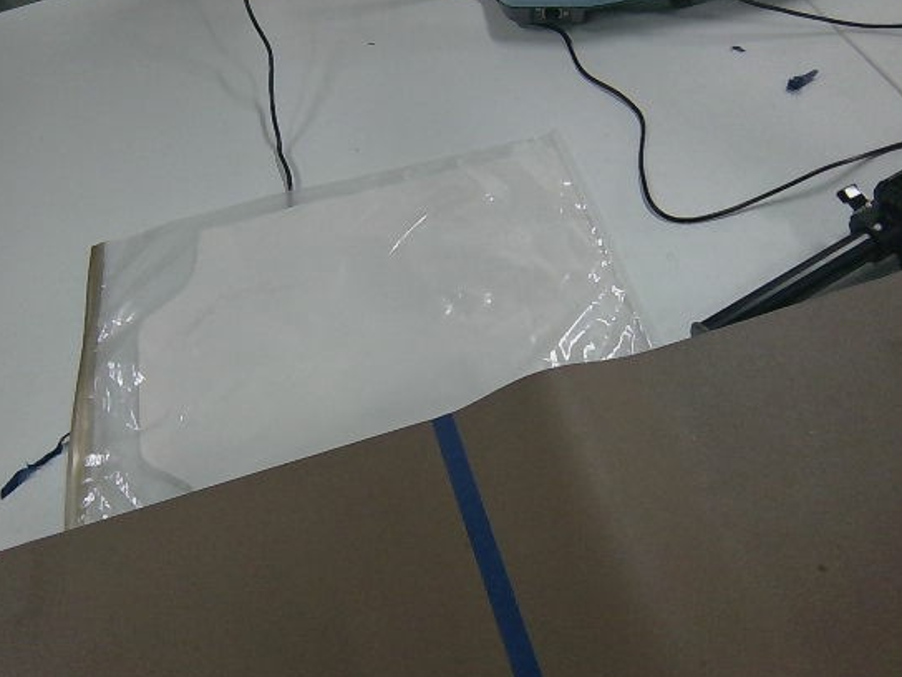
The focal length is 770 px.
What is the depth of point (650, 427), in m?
0.338
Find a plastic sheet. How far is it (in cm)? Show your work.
Pixel: (262, 336)
Opposite edges: (78, 388), (597, 230)
Span in pixels = sqrt((597 - 78)**2 + (388 - 230)**2) = 543 px
Physical span ~ 37.3 cm
Distance = focal length * physical span / span in pixels = 770 * 37.3 / 543 = 52.9 cm
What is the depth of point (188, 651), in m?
0.312
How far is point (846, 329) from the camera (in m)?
0.352
